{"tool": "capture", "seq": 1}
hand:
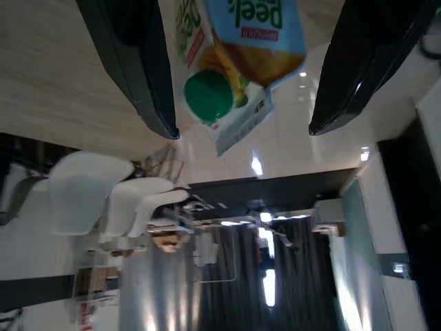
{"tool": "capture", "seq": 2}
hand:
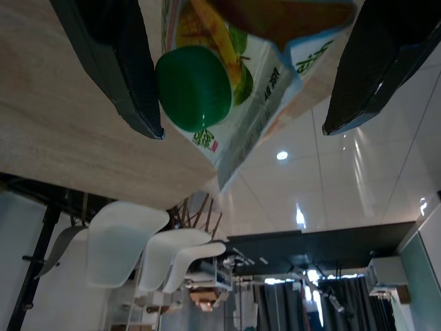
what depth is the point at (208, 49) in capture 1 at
roughly 128 mm
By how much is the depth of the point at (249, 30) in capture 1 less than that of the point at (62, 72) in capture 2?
238 mm
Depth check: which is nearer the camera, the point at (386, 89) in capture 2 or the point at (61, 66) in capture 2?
the point at (386, 89) in capture 2
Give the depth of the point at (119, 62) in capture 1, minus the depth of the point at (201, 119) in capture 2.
-26 mm
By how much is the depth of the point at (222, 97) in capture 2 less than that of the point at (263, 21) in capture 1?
37 mm
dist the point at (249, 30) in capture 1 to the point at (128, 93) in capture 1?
roughly 78 mm
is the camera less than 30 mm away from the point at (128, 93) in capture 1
no
